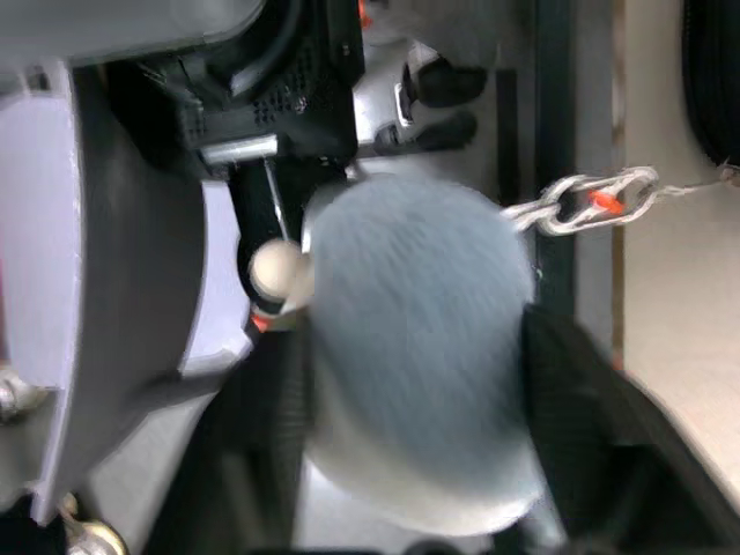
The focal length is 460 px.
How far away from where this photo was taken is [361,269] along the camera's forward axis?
3.50 inches

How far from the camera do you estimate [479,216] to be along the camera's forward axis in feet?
0.31

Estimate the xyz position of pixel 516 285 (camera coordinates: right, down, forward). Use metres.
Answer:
(0.031, 0.002, 0.091)

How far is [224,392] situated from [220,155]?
0.421ft

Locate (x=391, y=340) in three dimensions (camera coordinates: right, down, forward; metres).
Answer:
(0.005, 0.012, 0.086)

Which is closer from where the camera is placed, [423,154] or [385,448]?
[385,448]

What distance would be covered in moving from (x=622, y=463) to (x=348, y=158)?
0.16 meters

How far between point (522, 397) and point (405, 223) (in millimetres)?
40

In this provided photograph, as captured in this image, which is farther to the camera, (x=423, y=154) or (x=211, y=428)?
(x=423, y=154)

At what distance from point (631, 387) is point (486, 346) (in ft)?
0.08

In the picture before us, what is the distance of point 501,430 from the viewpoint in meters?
0.09

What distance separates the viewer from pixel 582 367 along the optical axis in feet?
0.25

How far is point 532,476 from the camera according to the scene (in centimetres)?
8.8

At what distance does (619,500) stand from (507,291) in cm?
3.9

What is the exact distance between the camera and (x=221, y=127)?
171 millimetres

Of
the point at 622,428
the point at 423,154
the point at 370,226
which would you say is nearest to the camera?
the point at 622,428

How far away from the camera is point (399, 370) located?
0.09 m

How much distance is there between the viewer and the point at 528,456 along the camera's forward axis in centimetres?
8.7

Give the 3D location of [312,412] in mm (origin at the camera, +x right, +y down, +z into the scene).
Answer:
(-10, 26, 89)

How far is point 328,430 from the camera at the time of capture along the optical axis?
88 millimetres

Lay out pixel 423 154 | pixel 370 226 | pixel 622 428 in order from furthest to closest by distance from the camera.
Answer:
pixel 423 154
pixel 370 226
pixel 622 428
